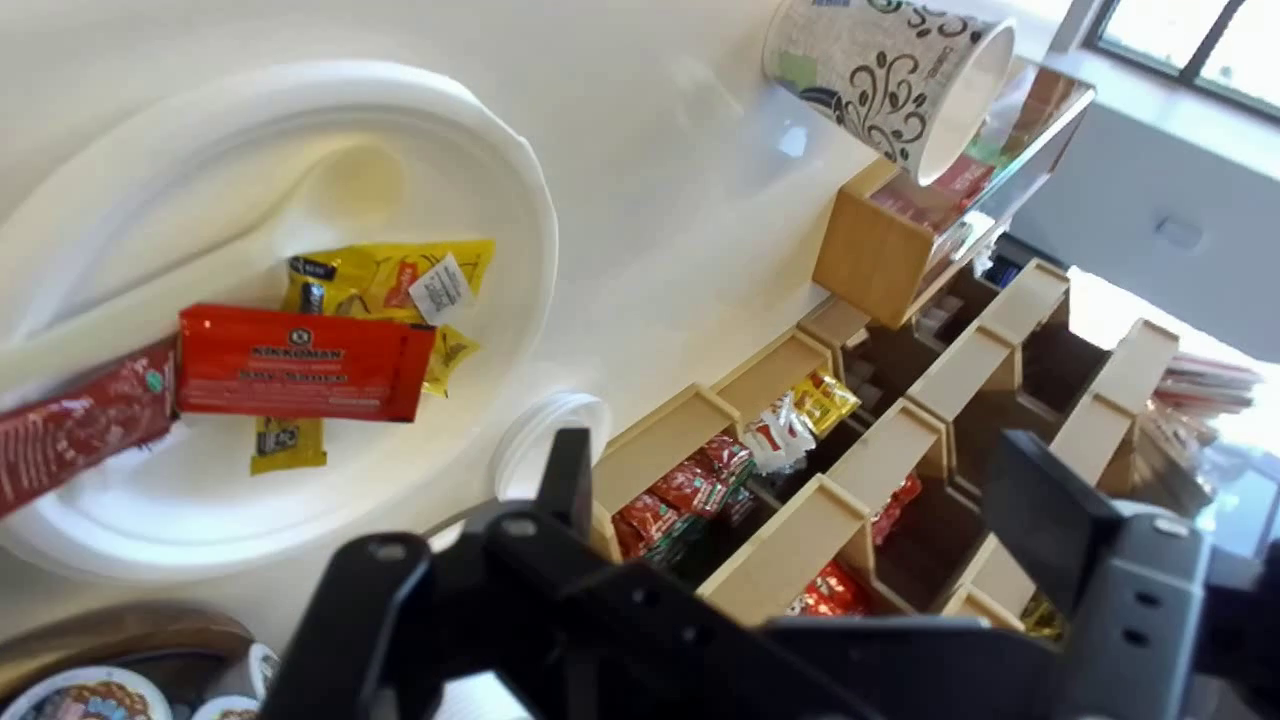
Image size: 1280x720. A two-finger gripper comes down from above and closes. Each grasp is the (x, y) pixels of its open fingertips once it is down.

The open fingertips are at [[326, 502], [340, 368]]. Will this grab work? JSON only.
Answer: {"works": false, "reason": "finger_hits_object"}

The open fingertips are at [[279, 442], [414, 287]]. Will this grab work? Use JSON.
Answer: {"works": false, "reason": "slips"}

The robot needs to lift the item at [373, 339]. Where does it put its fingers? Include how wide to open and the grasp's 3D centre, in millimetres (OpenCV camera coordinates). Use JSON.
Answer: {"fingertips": [[336, 426], [412, 289]], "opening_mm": 67, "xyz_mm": [-108, -1, 290]}

